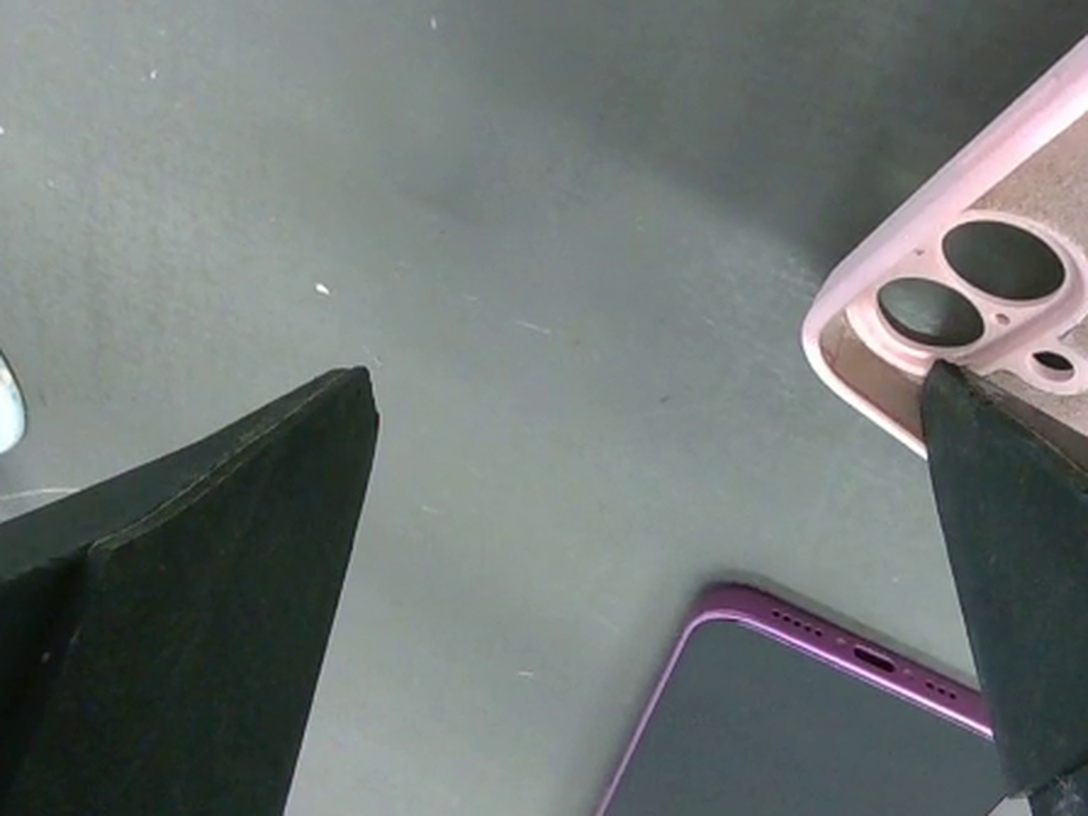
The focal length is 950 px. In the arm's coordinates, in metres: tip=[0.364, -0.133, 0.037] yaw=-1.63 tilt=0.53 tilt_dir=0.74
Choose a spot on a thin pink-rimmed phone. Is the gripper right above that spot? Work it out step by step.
Thin pink-rimmed phone: pixel (784, 736)
Going straight down, the gripper lands at: (690, 327)
Gap right in the image ≈ 0.025 m
Gap up in the image ≈ -0.095 m
Image right, in the arm's axes = (cos(yaw), sin(yaw)) = (cos(-1.63), sin(-1.63)) = (-0.059, -0.998)
Image up, in the arm's axes = (-sin(yaw), cos(yaw)) = (0.998, -0.059)
Move = gap right × image right + gap up × image up = 0.025 × (-0.059, -0.998) + (-0.095) × (0.998, -0.059) = (-0.096, -0.019) m
Target = tip + move = (0.364, -0.133) + (-0.096, -0.019) = (0.268, -0.152) m
Length of the move = √((-0.096)² + (-0.019)²) = 0.098 m
Lined up (within 0.02 m)? 0.098 ≥ 0.02, so no
